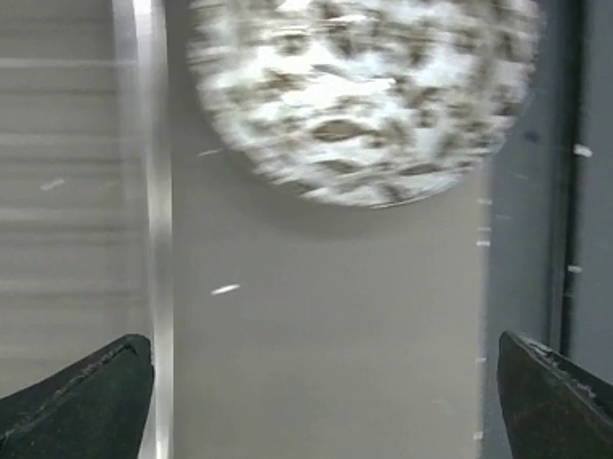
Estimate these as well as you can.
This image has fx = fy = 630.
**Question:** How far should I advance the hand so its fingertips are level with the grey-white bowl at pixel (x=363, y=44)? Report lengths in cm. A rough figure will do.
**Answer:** 16

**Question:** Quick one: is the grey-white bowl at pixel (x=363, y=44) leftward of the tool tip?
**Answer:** nope

